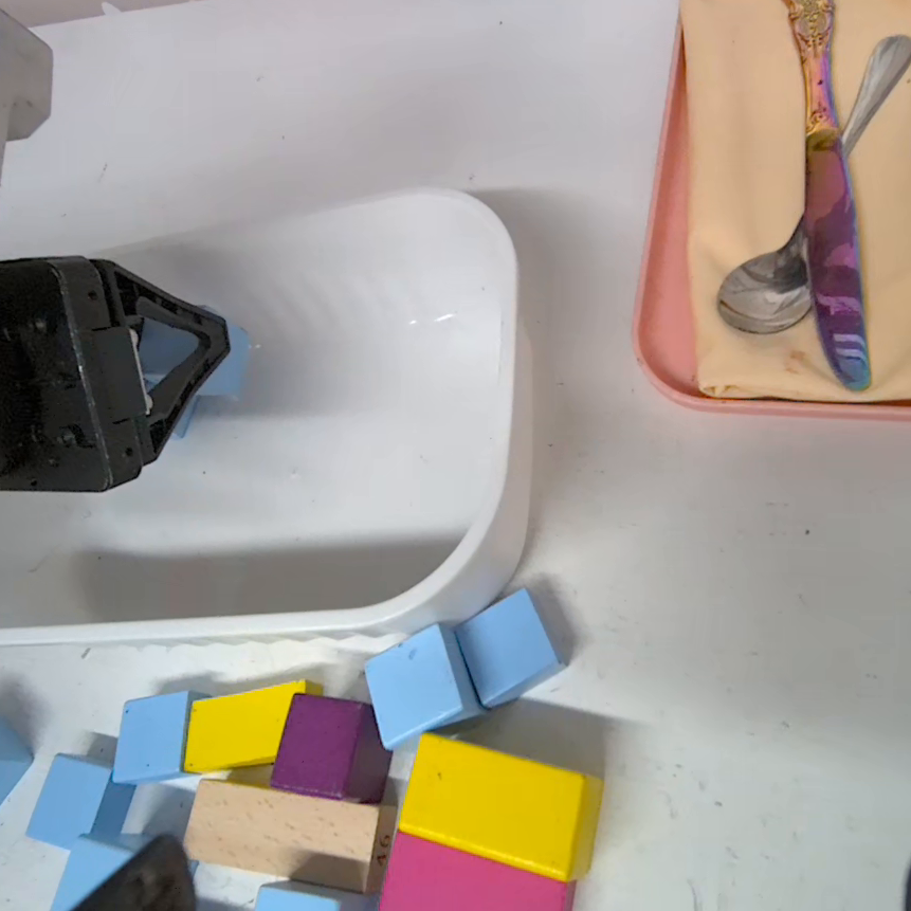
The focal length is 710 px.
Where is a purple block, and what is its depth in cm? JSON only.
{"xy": [333, 759], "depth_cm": 23.9}
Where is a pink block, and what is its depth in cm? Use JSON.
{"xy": [474, 909], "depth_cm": 22.2}
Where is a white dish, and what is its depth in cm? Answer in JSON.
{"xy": [333, 508], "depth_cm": 30.9}
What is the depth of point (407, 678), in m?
0.24
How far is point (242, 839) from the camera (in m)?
0.25
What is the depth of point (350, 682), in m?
0.28
